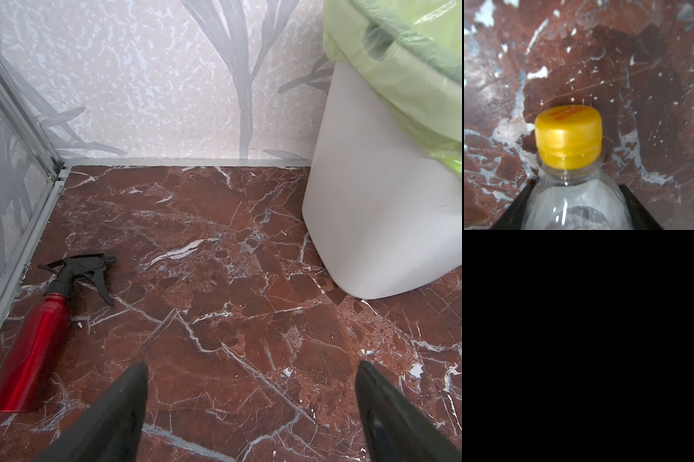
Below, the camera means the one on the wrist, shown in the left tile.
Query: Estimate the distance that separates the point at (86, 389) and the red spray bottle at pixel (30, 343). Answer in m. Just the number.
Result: 0.081
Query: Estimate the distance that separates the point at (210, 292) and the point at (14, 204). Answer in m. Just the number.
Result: 0.384
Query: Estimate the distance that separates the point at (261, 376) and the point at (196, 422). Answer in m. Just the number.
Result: 0.088
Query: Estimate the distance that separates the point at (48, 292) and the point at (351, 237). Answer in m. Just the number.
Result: 0.385
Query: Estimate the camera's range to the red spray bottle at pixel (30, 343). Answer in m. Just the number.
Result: 0.312
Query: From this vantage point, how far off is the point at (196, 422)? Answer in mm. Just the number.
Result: 303
